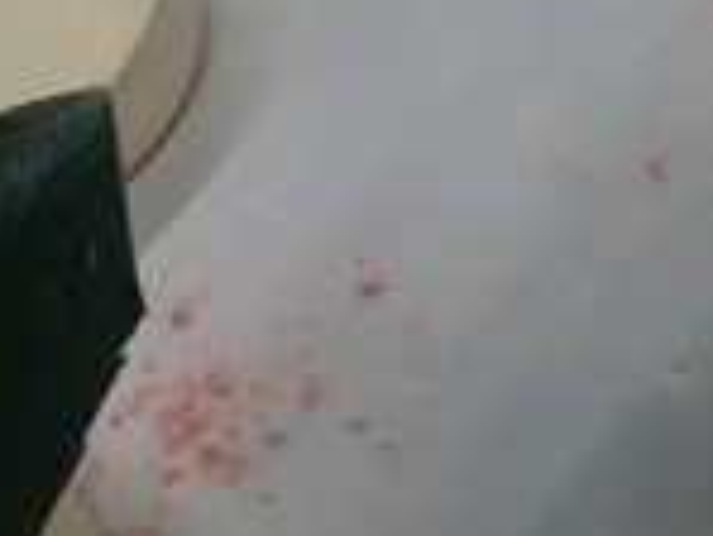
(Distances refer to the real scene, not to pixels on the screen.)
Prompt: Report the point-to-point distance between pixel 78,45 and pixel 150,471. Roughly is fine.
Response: 4 inches

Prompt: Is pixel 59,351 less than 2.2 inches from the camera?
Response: no

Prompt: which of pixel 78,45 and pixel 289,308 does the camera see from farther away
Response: pixel 78,45

